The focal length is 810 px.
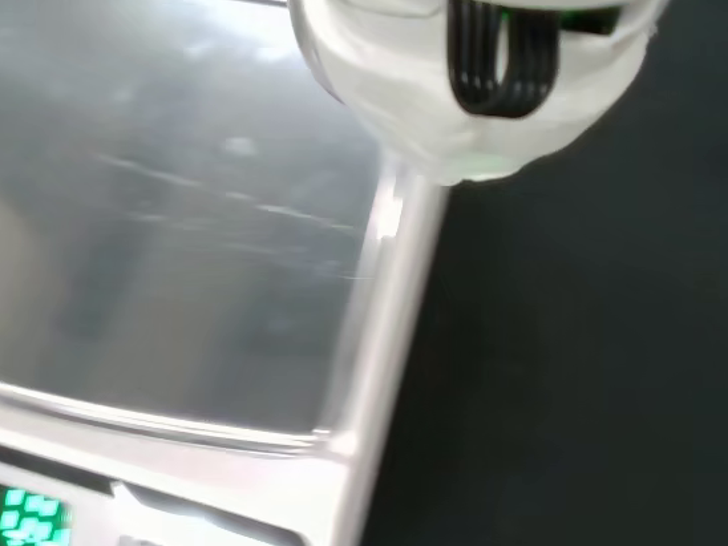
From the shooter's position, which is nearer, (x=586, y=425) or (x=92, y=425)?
(x=92, y=425)

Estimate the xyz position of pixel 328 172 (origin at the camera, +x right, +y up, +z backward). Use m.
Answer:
(-0.011, 0.032, -0.257)

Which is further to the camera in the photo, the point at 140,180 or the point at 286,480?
the point at 140,180

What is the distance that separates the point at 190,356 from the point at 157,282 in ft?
0.088

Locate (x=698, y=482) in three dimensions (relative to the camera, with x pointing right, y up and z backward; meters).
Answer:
(0.114, -0.072, -0.280)

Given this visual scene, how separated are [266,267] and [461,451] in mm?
102

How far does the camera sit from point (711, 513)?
27.6cm

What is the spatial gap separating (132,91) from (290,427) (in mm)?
129

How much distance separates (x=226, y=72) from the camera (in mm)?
274

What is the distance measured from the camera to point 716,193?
0.320 m

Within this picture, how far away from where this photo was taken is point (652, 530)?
0.275 m

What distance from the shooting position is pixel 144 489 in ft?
0.773

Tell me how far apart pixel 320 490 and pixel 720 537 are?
14.0 centimetres

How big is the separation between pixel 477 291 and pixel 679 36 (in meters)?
0.144

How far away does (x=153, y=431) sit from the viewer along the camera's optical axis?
232mm

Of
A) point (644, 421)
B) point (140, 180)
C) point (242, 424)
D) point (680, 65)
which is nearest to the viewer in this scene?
point (242, 424)

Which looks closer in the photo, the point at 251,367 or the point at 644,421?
the point at 251,367

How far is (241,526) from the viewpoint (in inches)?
9.09

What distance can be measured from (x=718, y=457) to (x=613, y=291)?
68 millimetres

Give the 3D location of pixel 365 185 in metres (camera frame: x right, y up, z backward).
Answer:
(0.001, 0.028, -0.255)

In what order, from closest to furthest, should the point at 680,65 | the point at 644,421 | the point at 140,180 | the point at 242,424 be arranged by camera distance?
the point at 242,424, the point at 140,180, the point at 644,421, the point at 680,65

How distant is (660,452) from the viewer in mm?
285

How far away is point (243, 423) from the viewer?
228 mm
